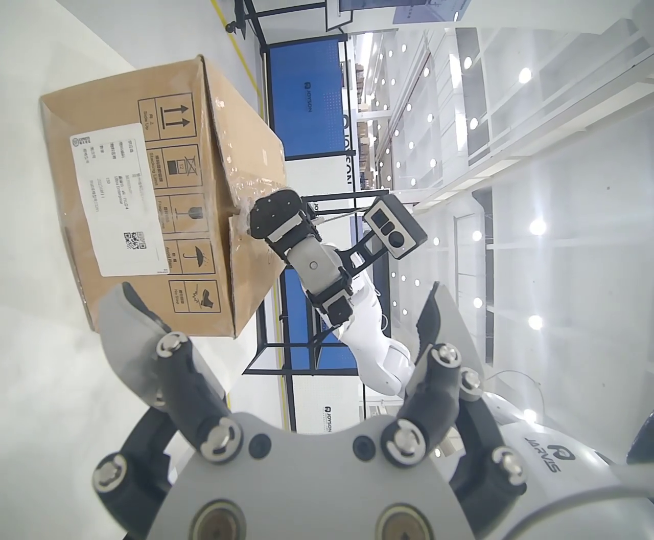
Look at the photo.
**Distance from the surface at (62, 185) to the surface at (117, 34)? Use a full sentence.**
The real-world distance between the surface at (117, 34) and the surface at (62, 185) is approximately 132.7 centimetres.

**Is the surface at (62, 185) nearer than 8.4 centimetres to the camera or not? Write 1 for yes and 0 for no.**
0

**Between the surface at (567, 109) and the surface at (117, 34), which is nearer the lens? Use a full sentence.**
Comparing the surface at (117, 34) and the surface at (567, 109), the smaller distance from the camera belongs to the surface at (117, 34).

**Distance from camera to the surface at (221, 13): does it exceed 90 centimetres? Write 1 for yes and 0 for no.**
1

**What's the straight distance from the surface at (221, 13) over to the surface at (567, 109)? Reply in plain English.**
Straight-line distance, the surface at (221, 13) to the surface at (567, 109): 416.4 centimetres.

**Which one is closer up, the surface at (571, 186) or the surface at (149, 154)? Use a full sentence.**
Comparing the surface at (571, 186) with the surface at (149, 154), the nearer to the camera is the surface at (149, 154).

**I'm wondering how far the surface at (169, 518) is from the surface at (571, 186). Use a full sentence.**
A straight line from the surface at (571, 186) to the surface at (169, 518) would be 506.3 centimetres long.

**depth of the surface at (169, 518)
Use a full sentence.**
The camera depth at the surface at (169, 518) is 4.3 centimetres.

